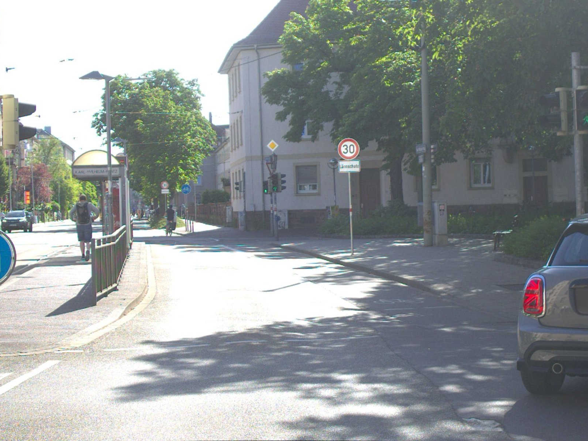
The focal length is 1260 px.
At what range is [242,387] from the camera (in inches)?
417

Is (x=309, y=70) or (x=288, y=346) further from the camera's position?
(x=309, y=70)

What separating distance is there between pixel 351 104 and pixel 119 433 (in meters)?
52.8

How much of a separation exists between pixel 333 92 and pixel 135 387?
169 ft

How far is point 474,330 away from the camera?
15.5 meters

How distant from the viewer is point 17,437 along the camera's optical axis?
8.26 metres

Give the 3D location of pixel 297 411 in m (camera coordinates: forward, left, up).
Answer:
(9.30, -0.02, -1.40)

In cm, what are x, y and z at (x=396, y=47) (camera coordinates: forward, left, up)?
(4936, -402, 674)

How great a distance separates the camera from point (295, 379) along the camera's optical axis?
10.9 meters

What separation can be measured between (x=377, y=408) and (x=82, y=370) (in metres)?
3.45

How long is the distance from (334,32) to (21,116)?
46484 millimetres

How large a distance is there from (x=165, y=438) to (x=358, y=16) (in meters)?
52.7

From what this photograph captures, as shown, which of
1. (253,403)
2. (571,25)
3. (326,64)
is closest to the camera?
(253,403)

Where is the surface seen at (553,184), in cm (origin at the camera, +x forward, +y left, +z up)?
(6375, -1310, 179)

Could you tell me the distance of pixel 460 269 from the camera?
25807 mm

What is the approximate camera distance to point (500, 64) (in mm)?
22215

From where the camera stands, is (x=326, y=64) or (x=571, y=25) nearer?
(x=571, y=25)

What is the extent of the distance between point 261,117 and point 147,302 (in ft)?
167

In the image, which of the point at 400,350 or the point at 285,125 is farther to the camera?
the point at 285,125

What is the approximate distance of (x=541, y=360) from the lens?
903 centimetres

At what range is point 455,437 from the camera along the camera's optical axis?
8323 mm

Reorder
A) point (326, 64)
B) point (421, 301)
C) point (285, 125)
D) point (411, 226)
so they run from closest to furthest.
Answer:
point (421, 301) < point (411, 226) < point (326, 64) < point (285, 125)

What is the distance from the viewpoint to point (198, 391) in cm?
1033
